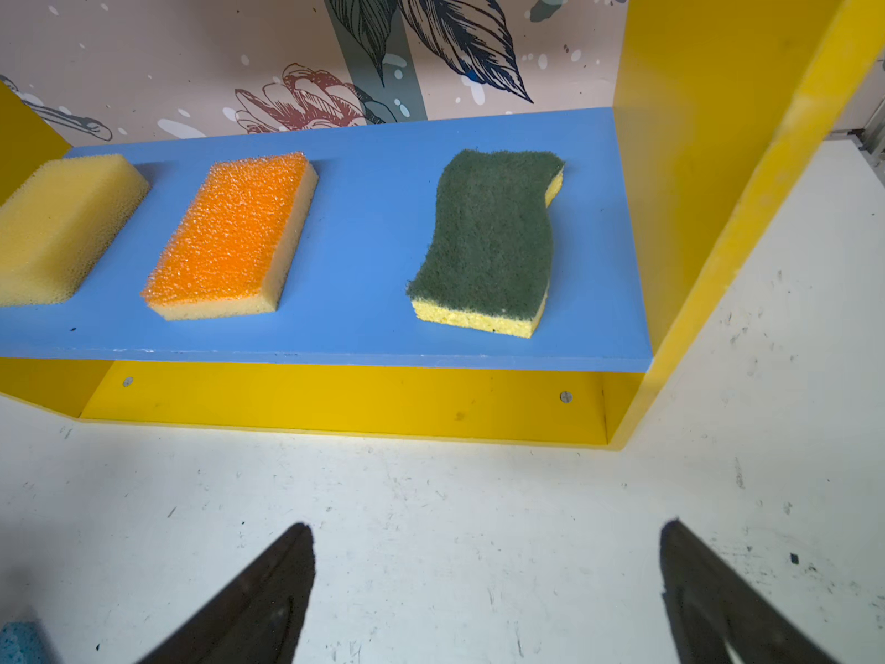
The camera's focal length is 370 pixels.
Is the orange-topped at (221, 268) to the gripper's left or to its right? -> left
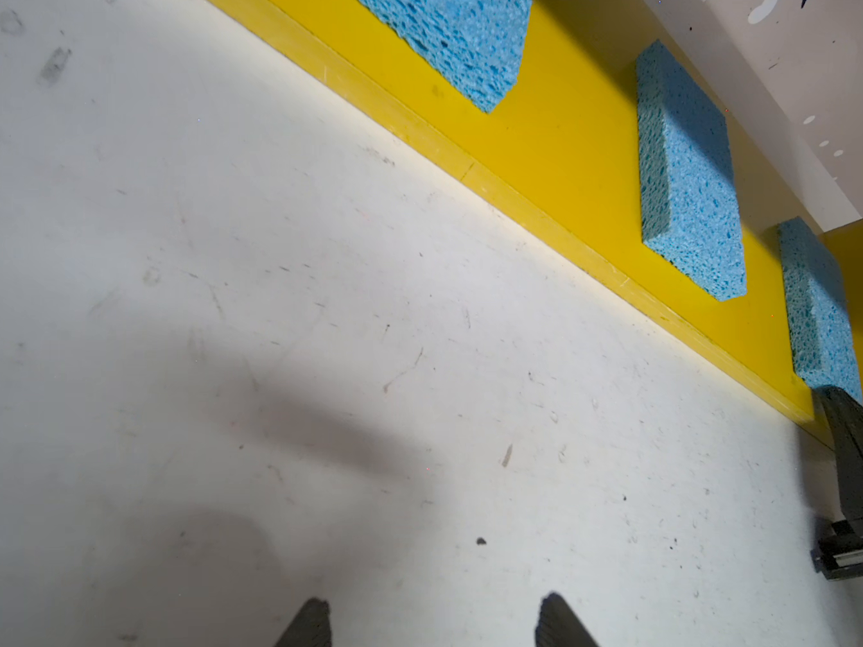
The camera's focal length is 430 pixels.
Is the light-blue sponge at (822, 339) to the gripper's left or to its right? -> right
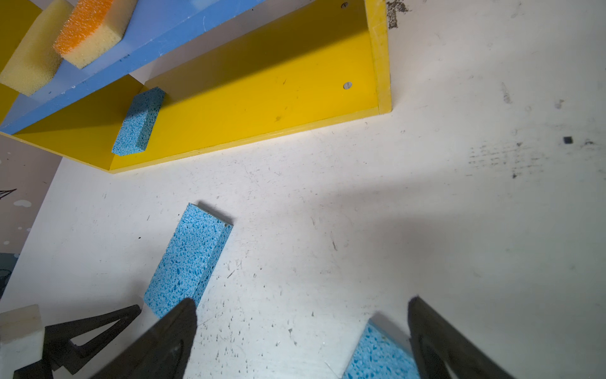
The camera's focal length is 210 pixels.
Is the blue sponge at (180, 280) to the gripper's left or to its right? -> left
